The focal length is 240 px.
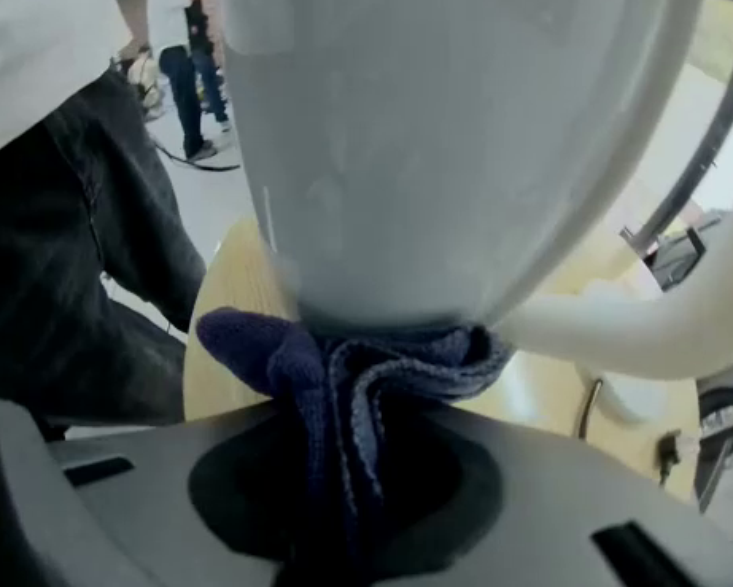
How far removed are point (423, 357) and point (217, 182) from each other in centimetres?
180.0

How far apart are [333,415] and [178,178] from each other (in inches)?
79.26

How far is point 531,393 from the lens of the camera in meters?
0.145

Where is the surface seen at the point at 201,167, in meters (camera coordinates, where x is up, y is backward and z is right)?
(0.910, -1.380, -1.215)

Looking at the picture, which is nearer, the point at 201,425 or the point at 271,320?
the point at 201,425

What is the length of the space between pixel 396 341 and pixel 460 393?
3.7cm

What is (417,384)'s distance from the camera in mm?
92

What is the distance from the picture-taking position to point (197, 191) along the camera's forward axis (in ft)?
4.197

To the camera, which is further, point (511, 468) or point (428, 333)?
point (428, 333)

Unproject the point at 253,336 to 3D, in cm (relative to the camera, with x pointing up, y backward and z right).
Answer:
(-1.9, -9.7, -4.9)

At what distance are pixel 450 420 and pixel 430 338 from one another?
3.6 cm

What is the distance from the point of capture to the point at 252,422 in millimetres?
67

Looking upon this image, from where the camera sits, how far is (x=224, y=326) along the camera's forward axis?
9.7cm

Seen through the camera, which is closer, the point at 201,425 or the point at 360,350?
the point at 201,425

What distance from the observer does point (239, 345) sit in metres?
0.097

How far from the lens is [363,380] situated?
0.084 meters

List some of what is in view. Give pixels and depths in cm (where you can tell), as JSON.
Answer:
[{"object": "handle", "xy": [665, 331]}, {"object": "bunched cloth", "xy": [347, 377], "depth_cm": 8.8}]

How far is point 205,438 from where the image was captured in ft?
0.176
